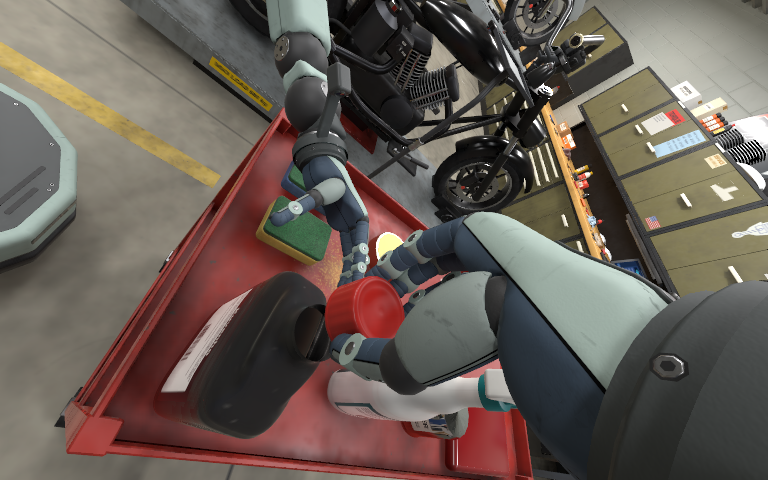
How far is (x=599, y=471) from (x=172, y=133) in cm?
154.8

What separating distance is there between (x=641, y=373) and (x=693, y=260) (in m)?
3.35

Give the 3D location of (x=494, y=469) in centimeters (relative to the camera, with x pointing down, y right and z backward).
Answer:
(43.7, 21.1, -54.6)

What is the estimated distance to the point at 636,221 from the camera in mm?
2744

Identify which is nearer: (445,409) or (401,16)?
(445,409)

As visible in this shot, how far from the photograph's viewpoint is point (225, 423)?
0.17 m

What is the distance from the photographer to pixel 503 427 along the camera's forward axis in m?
0.61

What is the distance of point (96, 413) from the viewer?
22.0 centimetres

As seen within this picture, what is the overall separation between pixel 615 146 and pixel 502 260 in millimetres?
4272

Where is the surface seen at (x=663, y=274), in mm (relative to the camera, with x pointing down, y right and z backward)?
(295, 2387, -2448)

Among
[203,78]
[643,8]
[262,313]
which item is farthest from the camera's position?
[643,8]

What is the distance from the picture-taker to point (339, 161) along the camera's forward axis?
0.34 metres

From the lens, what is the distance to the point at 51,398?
2.456ft

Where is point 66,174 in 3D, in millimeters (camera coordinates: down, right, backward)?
(-168, -813, -734)

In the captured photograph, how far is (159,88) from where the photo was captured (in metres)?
1.22

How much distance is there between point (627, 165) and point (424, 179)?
2461 millimetres

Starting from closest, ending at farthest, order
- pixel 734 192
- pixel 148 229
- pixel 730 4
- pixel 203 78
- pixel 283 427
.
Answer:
pixel 283 427, pixel 148 229, pixel 203 78, pixel 734 192, pixel 730 4

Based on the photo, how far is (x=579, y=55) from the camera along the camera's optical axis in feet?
3.67

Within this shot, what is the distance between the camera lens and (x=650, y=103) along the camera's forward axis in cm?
324.0

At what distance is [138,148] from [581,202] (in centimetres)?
353.5

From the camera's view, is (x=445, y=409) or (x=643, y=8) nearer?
(x=445, y=409)

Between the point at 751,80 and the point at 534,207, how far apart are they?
8.172 feet

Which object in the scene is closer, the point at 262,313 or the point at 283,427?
the point at 262,313
